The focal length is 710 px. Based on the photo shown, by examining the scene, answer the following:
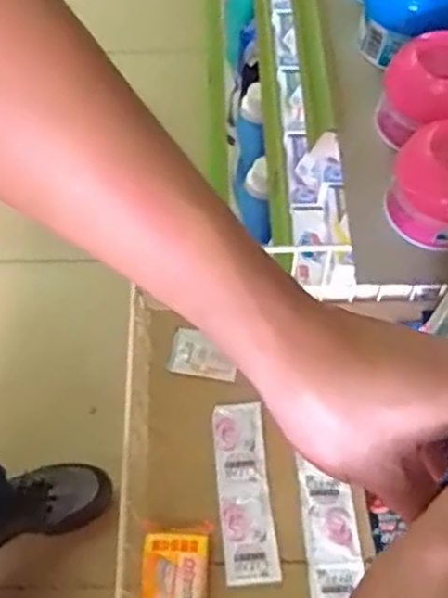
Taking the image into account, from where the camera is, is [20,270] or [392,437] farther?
[20,270]

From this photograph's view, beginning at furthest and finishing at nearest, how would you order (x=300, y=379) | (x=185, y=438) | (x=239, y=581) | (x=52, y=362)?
(x=52, y=362), (x=185, y=438), (x=239, y=581), (x=300, y=379)

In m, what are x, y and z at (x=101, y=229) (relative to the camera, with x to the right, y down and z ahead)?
(-0.051, -0.029, 0.295)

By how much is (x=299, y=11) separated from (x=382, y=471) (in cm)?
45.9

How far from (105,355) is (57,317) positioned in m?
0.159

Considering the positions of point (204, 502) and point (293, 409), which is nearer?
point (293, 409)

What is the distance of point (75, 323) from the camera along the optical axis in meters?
1.625

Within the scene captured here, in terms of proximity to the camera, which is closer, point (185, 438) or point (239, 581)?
point (239, 581)

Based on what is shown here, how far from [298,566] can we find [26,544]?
71.8cm

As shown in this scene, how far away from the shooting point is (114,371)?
1.539 metres

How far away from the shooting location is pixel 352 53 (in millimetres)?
562

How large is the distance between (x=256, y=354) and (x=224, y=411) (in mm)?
416

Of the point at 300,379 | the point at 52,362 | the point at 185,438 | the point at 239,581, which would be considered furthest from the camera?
the point at 52,362

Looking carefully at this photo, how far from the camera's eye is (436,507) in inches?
10.29

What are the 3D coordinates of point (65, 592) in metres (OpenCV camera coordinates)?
(-0.256, 0.473, 1.168)

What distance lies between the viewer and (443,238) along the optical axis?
45.8 centimetres

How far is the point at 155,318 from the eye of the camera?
752 millimetres

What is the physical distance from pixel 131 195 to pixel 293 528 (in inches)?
17.57

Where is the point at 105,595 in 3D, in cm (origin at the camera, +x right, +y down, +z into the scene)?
(-19.2, 47.6, 116.9)

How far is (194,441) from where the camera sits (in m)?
0.707

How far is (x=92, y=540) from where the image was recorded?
1221 millimetres

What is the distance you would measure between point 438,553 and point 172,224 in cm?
15.5

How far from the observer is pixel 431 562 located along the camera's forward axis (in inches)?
9.78
